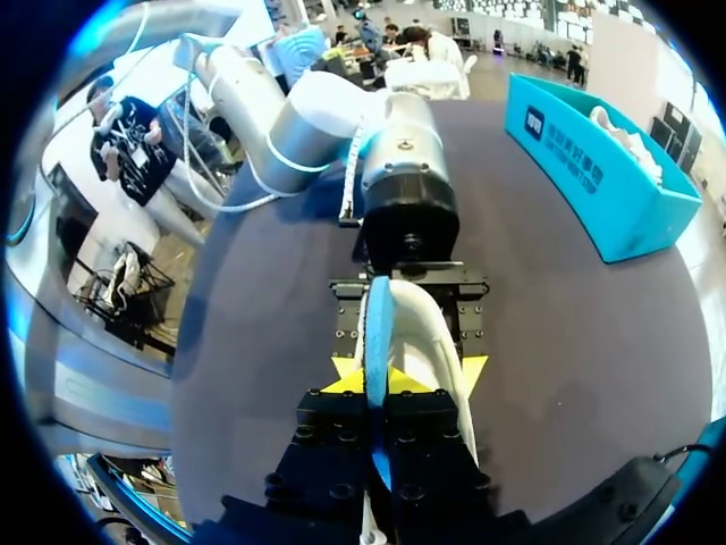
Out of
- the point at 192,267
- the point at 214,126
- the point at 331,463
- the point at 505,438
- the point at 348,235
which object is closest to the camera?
the point at 331,463

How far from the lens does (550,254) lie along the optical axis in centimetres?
23.9

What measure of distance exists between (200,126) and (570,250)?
296.7 cm

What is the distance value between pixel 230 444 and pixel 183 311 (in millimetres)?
234

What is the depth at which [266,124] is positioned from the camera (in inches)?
9.05

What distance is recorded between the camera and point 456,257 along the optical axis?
0.261 meters

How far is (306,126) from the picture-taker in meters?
0.201

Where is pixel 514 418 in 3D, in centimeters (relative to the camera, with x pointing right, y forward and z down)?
(12.4, 16.5, 12.7)

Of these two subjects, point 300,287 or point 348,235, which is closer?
point 300,287

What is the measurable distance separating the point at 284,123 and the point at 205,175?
6.625 feet

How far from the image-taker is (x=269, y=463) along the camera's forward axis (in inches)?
6.85

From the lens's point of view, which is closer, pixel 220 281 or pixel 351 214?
pixel 351 214

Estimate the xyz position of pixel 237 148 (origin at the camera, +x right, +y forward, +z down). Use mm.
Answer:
(-2035, 2618, -1887)

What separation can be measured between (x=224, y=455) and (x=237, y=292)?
0.730ft

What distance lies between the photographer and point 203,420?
20.2cm

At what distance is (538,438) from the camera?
148 millimetres

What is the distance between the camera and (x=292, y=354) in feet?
0.772
